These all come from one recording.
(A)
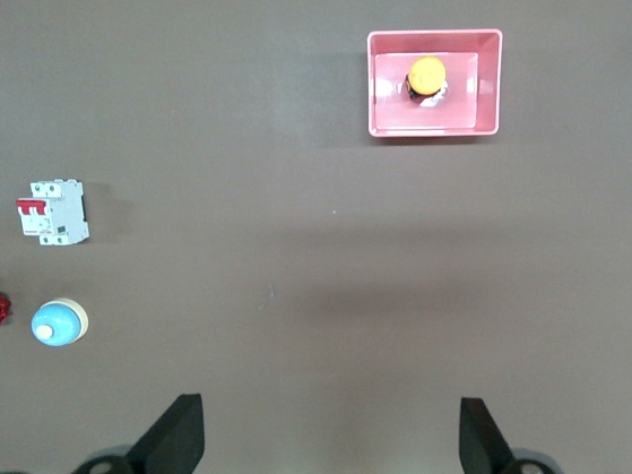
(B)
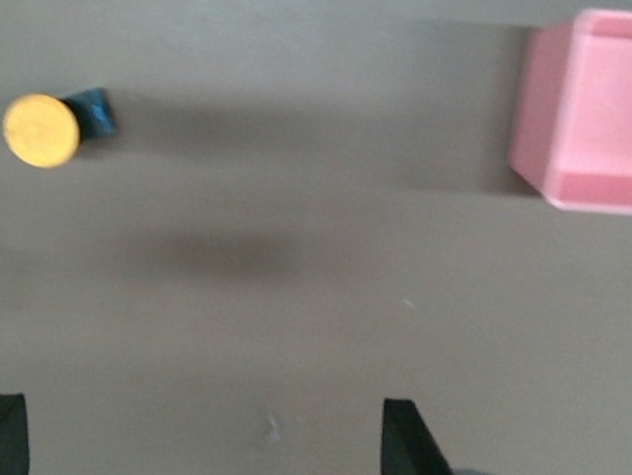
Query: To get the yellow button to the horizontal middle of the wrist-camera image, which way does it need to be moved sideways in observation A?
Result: Left
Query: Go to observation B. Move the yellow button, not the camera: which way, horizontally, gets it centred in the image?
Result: Right
